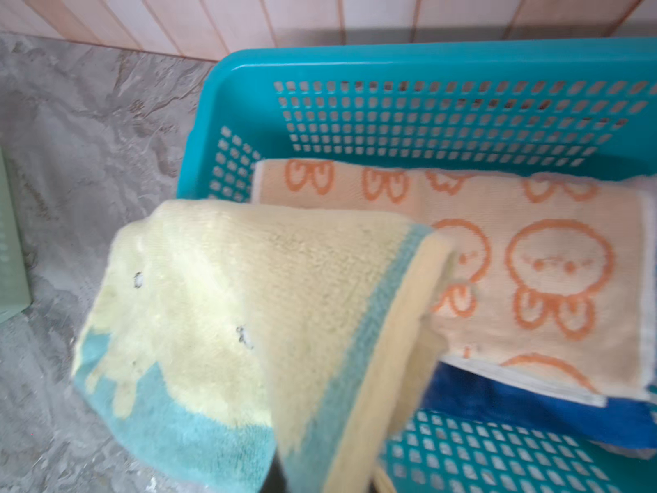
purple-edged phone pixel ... no purple-edged phone in view
foreground pick, the point at x=286, y=139 vs the point at x=624, y=97 ... point at x=624, y=97
farther item, the point at x=196, y=435 vs the point at x=440, y=449 ... point at x=440, y=449
royal blue towel pixel ... x=537, y=409
the teal basket near x=451, y=64 to the point at x=66, y=215 dist (metres) ... 0.451
